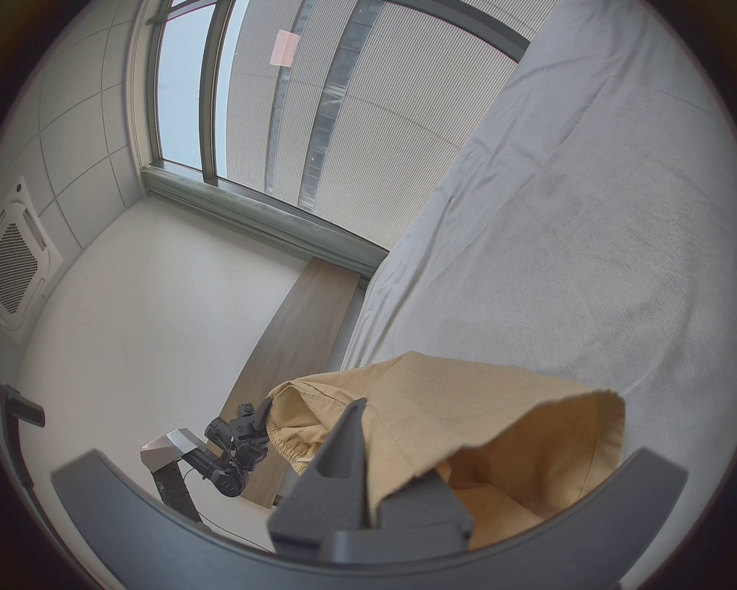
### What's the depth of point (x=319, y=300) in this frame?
Around 126.1 cm

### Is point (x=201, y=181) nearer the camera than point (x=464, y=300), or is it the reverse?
Point (x=464, y=300)

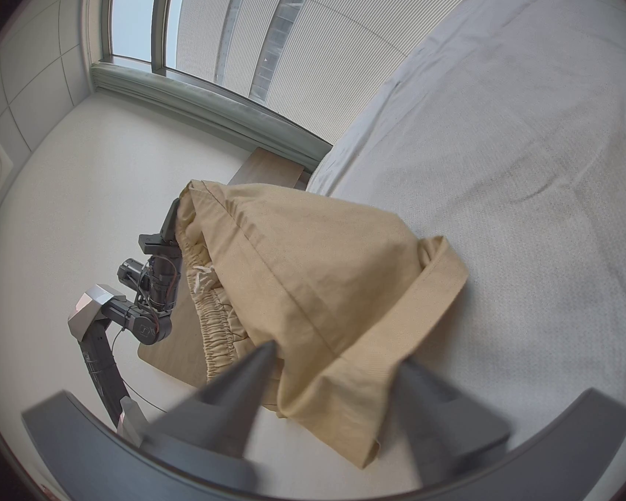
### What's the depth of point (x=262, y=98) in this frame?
Around 108.2 cm

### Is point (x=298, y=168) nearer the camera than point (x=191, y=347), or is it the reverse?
Point (x=191, y=347)

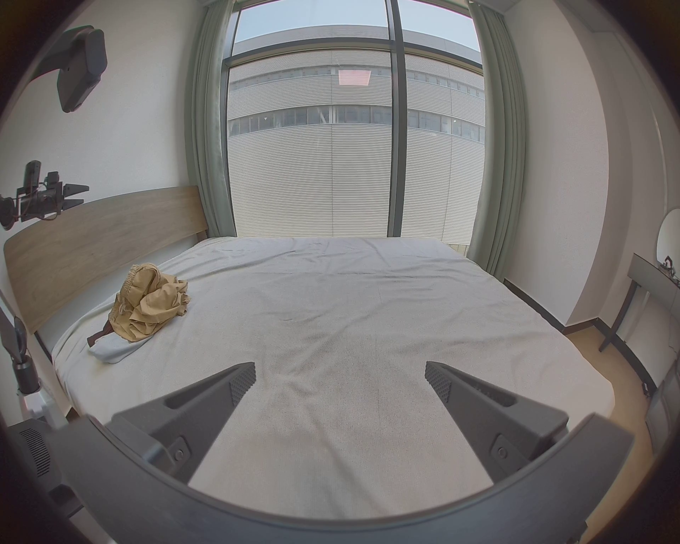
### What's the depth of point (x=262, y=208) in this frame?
Around 145.8 cm

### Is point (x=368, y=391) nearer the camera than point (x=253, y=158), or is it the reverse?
Point (x=368, y=391)

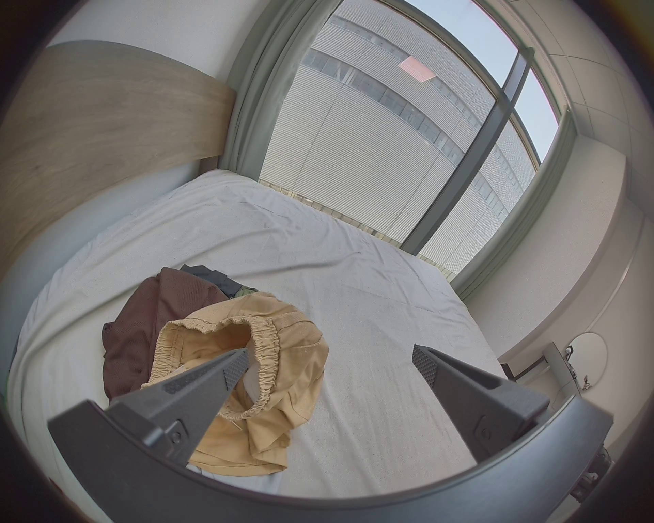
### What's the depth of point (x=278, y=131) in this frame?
Around 95.1 cm

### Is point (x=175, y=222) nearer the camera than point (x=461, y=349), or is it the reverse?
Point (x=175, y=222)

